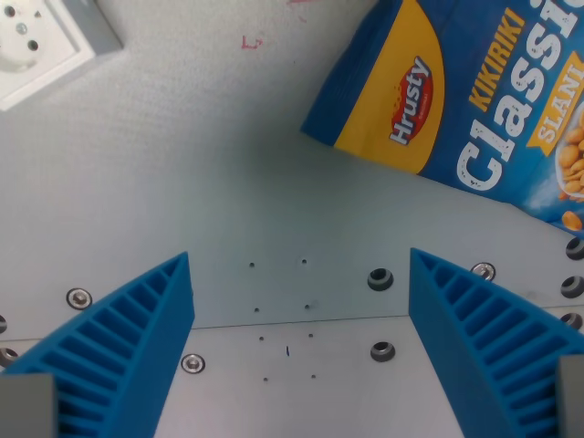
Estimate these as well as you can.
Say the depth of the spot at [31, 297]. Answer in millimeters.
Answer: 389
Say the depth of the spot at [122, 130]. Answer in millimeters.
Answer: 343
Say the depth of the spot at [338, 98]. Answer in millimeters.
Answer: 302
